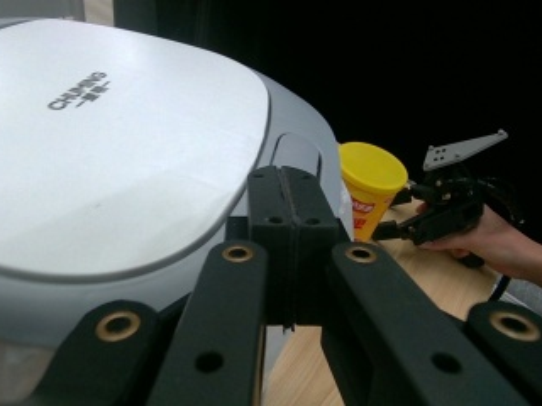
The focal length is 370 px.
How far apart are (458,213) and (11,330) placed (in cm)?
44.7

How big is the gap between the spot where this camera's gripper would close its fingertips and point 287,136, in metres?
0.066

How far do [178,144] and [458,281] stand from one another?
44.8 centimetres

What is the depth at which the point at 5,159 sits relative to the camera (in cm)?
10.6

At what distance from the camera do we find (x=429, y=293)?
45.1 centimetres

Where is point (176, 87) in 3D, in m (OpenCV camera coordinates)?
(-0.046, -0.057, 0.177)

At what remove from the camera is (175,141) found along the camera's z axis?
0.146m

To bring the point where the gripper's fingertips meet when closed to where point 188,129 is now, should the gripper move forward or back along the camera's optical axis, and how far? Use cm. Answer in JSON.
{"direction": "forward", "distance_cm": 4.6}

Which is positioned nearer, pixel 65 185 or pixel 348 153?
pixel 65 185

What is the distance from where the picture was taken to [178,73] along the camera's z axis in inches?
7.40

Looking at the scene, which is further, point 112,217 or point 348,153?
point 348,153

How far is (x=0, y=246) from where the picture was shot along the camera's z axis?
96 millimetres

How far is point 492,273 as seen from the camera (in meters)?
0.502

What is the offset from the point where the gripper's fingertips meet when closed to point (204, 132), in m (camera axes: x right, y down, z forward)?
(-0.028, -0.025, 0.046)

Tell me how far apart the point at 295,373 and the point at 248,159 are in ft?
0.883

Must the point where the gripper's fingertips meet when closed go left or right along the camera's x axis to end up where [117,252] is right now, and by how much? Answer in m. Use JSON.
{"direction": "left", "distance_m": 0.039}

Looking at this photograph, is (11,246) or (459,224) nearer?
(11,246)

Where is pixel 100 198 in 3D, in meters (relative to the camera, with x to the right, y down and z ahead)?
(-0.048, -0.001, 0.102)

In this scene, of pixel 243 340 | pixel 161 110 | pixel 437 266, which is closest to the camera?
pixel 243 340

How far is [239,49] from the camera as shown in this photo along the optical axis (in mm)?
1649

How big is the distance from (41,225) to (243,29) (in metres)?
1.672

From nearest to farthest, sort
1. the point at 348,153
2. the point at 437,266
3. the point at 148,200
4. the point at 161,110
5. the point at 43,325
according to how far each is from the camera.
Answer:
the point at 43,325 < the point at 148,200 < the point at 161,110 < the point at 348,153 < the point at 437,266

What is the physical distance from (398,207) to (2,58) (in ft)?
1.686

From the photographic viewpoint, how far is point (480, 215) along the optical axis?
1.452ft

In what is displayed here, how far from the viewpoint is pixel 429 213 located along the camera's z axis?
1.486ft

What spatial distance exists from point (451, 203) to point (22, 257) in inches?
17.64

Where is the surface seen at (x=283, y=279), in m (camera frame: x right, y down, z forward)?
(0.003, 0.018, 0.086)
